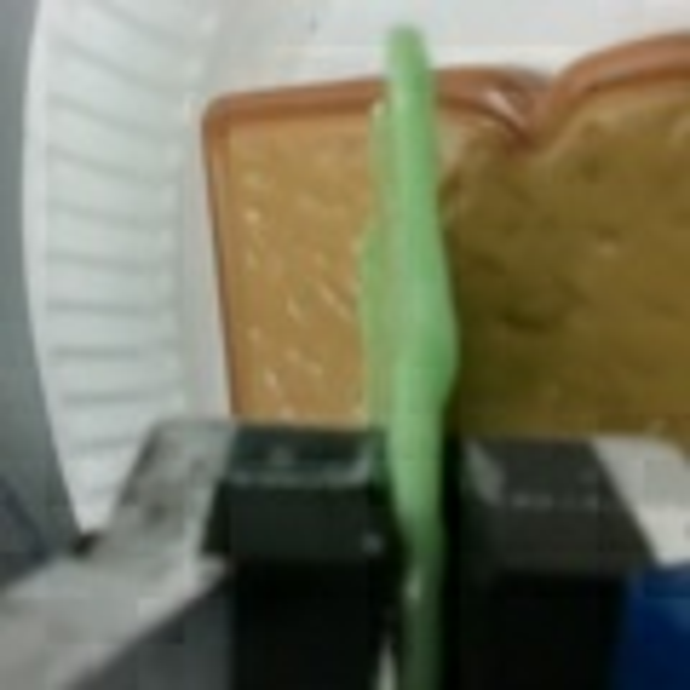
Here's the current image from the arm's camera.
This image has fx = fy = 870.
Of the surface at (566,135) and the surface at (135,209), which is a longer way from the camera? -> The surface at (135,209).
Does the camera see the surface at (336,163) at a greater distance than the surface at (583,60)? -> Yes.
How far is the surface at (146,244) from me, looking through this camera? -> About 153 millimeters.
